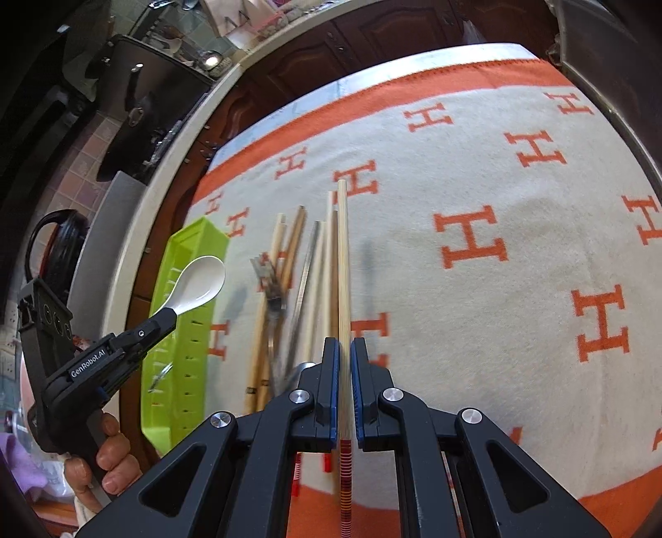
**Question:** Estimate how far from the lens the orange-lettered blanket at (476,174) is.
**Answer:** 6.7 inches.

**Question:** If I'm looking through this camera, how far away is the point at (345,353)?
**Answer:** 4.8 inches.

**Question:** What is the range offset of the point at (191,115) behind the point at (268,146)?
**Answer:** 6.5 inches.

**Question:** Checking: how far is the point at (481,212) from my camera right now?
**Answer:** 6.3 inches.

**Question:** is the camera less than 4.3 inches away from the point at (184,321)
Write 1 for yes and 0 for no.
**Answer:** 0

